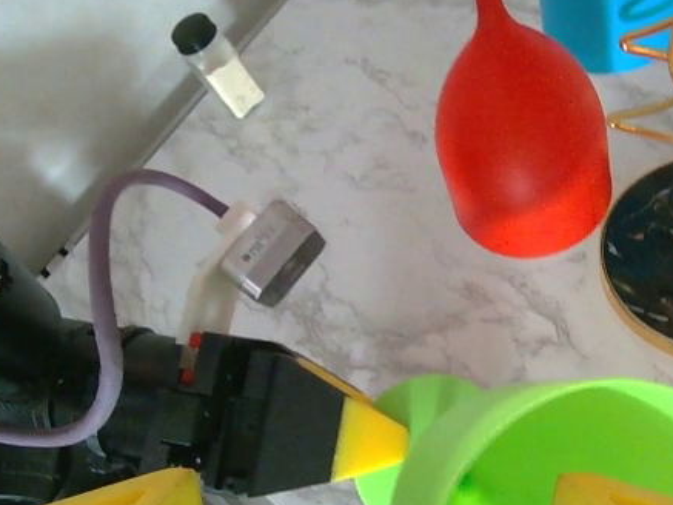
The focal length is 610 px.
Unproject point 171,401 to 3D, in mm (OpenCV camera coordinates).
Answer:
(-63, 57, 235)

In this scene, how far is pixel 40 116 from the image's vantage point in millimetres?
665

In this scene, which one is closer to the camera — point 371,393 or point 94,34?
point 371,393

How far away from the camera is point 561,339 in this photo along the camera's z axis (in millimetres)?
416

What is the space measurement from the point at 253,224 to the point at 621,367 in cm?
27.3

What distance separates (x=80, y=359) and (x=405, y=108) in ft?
1.32

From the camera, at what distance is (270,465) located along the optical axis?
24.9 cm

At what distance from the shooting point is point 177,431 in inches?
9.15

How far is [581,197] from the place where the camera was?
267 millimetres

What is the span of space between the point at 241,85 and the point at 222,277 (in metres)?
0.41

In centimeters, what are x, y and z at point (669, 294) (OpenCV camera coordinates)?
(21.7, 2.8, 38.2)

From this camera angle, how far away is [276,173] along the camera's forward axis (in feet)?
1.99

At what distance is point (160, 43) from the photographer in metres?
0.73

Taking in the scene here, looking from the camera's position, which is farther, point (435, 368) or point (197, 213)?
point (197, 213)

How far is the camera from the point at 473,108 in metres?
0.25

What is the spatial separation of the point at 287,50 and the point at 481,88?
0.49 metres

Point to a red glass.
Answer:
(521,157)

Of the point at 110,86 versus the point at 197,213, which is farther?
the point at 110,86
